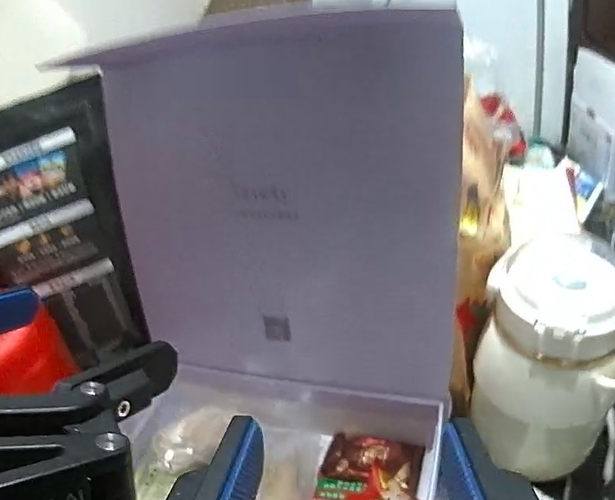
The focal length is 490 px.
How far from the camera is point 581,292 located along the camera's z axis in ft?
0.732

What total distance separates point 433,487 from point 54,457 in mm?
218

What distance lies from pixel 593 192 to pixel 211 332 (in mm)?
529

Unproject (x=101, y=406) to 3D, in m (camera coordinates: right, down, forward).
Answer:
(-0.055, 0.040, 0.117)

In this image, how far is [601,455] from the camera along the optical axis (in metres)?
0.289

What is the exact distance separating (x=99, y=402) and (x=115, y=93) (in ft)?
0.748

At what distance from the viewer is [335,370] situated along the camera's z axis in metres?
0.312

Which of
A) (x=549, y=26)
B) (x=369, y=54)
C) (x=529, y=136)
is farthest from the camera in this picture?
(x=529, y=136)

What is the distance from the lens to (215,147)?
0.903ft

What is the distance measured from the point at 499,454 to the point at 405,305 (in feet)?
0.397

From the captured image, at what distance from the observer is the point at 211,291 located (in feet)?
1.045

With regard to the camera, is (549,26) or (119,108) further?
(549,26)

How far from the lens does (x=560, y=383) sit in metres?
0.229

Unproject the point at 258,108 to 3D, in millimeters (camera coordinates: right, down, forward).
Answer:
(-27, -76, 256)

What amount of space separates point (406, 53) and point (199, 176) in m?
0.139

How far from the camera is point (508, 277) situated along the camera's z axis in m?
0.258

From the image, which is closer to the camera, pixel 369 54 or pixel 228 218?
pixel 369 54

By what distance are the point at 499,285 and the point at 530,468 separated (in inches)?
4.97

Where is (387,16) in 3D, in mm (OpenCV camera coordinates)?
(32, -103, 195)

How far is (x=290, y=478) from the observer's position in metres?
0.301

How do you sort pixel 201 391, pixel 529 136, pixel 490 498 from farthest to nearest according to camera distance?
pixel 529 136
pixel 201 391
pixel 490 498

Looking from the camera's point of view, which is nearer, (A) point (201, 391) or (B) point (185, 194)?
(B) point (185, 194)

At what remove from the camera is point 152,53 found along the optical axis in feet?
0.859
